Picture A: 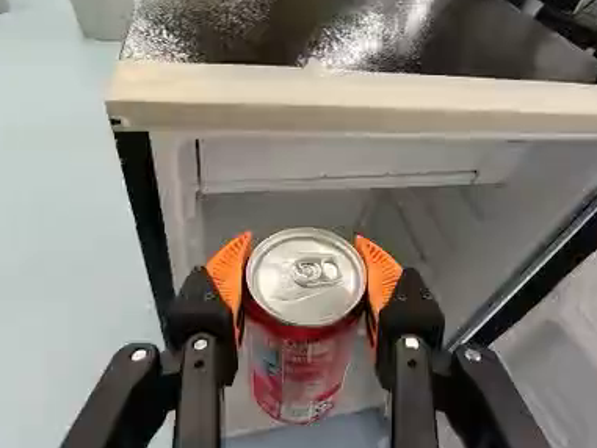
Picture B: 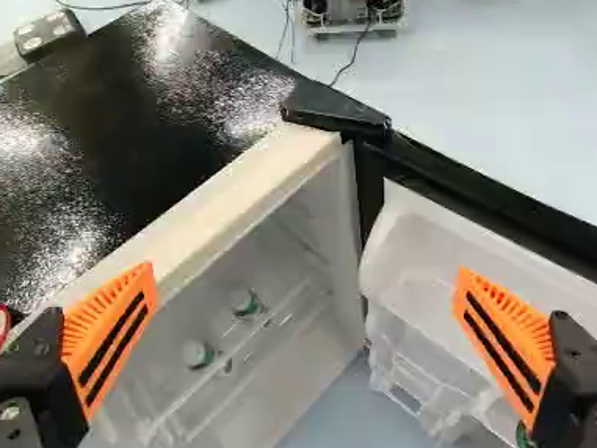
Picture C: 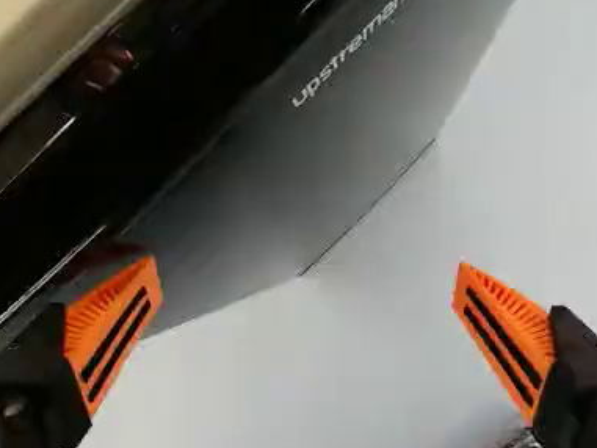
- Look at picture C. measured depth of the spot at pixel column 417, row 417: 81.4 cm
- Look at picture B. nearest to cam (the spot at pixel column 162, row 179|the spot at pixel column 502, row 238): the spot at pixel column 502, row 238
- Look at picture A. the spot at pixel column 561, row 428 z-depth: 39.5 cm
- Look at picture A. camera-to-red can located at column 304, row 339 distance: 16.2 cm
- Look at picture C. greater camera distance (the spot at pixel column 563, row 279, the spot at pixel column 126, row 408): the spot at pixel column 126, row 408
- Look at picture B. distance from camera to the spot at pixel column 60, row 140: 38.2 cm
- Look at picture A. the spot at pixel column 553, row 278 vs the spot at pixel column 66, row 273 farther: the spot at pixel column 66, row 273
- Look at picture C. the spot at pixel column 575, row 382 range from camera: 11.1 cm
